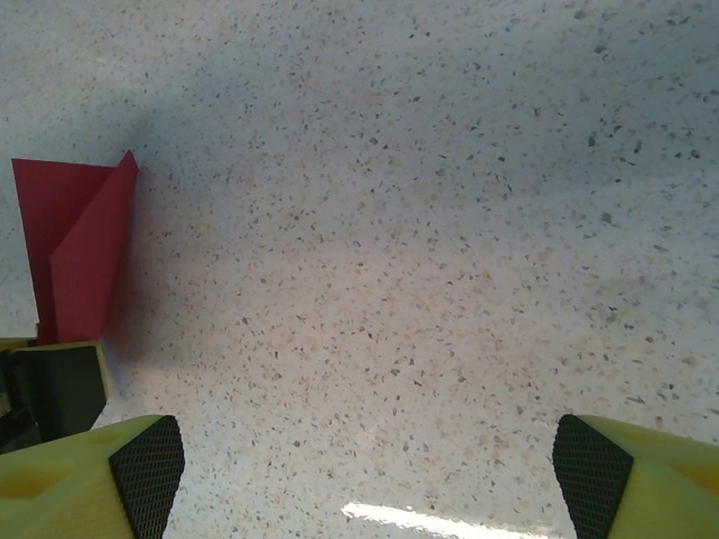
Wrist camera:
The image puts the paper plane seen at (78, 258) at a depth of 265 millimetres.
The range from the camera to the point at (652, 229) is 161 millimetres.
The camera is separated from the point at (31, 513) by 57 millimetres.
